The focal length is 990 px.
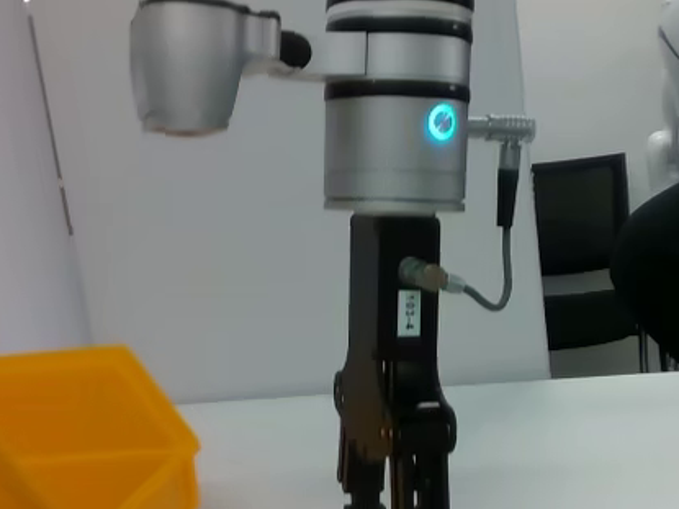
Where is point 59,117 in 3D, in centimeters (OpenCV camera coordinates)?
(-23.7, -11.6, 86.5)

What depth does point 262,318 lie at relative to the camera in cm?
85.5

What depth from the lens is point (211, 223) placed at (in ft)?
2.793

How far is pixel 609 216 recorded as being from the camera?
99.18 inches

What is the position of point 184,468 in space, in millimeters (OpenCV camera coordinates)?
(-84, 116, 536)

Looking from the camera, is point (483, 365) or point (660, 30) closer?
point (483, 365)

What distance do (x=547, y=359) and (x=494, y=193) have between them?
145 mm

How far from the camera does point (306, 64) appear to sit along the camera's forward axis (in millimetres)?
373

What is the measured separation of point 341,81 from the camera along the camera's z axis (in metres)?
0.376

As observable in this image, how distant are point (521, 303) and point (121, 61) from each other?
386mm

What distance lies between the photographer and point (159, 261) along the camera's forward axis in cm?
86.7

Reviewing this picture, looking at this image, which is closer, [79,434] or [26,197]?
[79,434]

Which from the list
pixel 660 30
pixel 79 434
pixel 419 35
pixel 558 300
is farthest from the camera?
pixel 558 300

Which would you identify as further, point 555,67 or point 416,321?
point 555,67

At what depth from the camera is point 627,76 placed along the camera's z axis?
246.9 cm

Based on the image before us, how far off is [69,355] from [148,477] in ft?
0.264

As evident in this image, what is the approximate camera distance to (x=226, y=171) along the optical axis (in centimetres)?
84.1

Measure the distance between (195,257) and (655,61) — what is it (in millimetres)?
1880

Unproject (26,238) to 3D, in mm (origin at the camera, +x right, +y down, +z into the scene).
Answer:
(-252, -13, 817)

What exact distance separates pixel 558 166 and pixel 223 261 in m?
1.813

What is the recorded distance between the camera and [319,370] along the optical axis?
852mm

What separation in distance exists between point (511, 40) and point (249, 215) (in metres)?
0.255

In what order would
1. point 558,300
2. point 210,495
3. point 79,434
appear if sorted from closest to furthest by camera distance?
1. point 79,434
2. point 210,495
3. point 558,300
